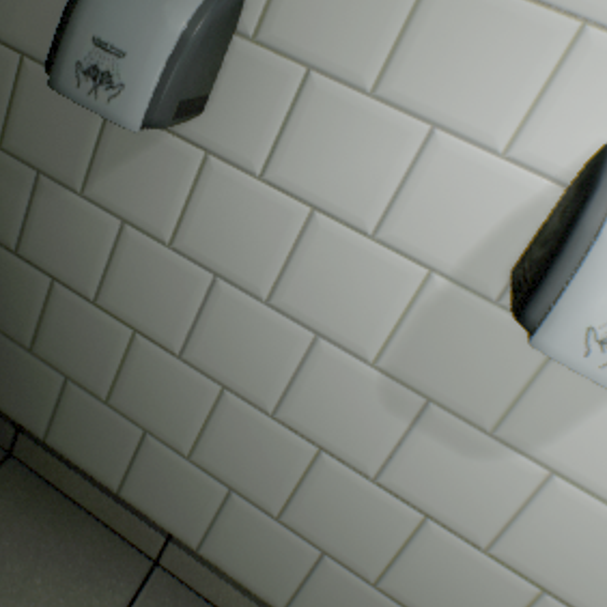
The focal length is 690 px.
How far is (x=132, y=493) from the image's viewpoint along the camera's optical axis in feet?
6.16

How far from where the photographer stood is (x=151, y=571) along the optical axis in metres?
1.90

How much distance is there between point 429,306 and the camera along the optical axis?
1.43 metres

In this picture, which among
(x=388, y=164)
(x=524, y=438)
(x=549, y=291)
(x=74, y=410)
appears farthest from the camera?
(x=74, y=410)

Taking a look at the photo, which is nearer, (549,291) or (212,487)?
(549,291)

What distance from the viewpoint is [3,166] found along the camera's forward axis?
157 centimetres

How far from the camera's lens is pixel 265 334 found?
5.11 feet

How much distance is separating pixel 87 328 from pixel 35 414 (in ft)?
1.18

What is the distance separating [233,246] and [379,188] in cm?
34

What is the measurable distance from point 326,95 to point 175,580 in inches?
52.3

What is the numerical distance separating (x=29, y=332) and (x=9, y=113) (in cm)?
59

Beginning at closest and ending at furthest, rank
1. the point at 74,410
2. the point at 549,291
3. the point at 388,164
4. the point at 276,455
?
the point at 549,291, the point at 388,164, the point at 276,455, the point at 74,410

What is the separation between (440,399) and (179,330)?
575 millimetres

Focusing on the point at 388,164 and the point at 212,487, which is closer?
the point at 388,164

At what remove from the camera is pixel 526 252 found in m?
1.30

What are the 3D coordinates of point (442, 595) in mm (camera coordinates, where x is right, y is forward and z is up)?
(273, 1708, -612)

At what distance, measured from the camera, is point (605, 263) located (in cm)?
111

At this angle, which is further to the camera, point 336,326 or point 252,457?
point 252,457

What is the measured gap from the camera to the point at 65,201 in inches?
61.3

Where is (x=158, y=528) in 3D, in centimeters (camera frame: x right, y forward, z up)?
(-40, 188, -58)

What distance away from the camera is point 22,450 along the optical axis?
1913 mm

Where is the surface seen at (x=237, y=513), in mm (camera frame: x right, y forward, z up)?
(-179, 1792, -501)

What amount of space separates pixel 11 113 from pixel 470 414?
3.92ft
